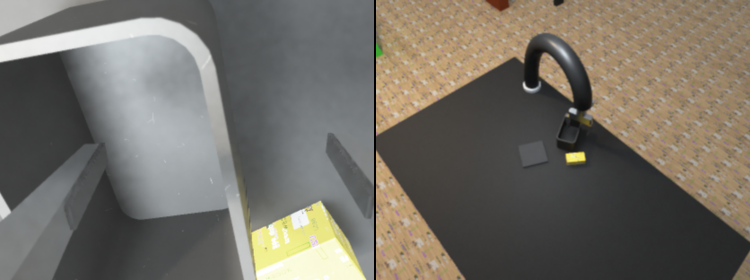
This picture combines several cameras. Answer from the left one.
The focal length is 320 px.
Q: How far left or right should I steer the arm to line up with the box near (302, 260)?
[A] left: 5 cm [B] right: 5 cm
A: [B] right: 5 cm
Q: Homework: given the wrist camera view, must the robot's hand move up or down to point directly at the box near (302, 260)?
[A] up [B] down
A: [B] down
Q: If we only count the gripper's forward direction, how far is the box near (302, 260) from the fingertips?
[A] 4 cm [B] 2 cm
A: [B] 2 cm
